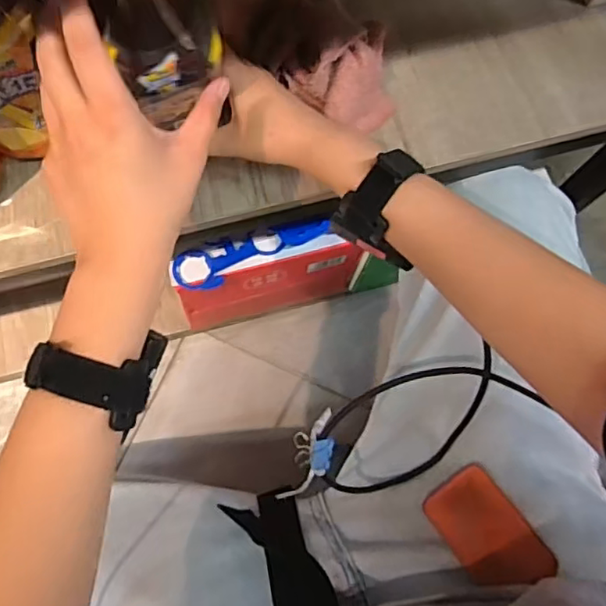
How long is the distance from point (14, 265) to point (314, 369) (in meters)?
0.494

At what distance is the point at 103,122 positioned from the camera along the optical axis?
0.896 feet

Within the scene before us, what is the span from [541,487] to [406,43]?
1.211 feet

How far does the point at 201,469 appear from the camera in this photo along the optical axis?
831mm

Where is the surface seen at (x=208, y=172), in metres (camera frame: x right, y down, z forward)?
(-0.078, -0.107, 0.458)

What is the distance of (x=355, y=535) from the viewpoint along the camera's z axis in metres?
0.485

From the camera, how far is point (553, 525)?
444 millimetres

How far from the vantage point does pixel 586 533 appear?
435mm

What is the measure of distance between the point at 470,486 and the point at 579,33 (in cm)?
39.1

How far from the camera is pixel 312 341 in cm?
87.8

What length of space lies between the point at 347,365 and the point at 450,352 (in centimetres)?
37.4

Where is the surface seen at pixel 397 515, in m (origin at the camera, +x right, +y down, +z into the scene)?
(0.069, 0.159, 0.484)

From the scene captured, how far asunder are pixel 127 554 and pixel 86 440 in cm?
30.3

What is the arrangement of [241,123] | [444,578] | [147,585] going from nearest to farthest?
[241,123], [444,578], [147,585]

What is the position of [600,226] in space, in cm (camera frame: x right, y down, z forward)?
(47.1, -13.0, 97.4)

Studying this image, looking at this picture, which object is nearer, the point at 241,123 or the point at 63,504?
the point at 63,504

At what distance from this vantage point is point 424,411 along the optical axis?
0.511 metres

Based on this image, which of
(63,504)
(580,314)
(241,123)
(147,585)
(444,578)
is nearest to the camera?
(63,504)

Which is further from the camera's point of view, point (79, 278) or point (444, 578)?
point (444, 578)

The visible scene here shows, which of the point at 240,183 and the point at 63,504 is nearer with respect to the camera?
the point at 63,504

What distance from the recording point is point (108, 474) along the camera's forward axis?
11.61 inches

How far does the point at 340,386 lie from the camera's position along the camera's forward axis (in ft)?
2.759

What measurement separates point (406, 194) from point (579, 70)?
257 millimetres
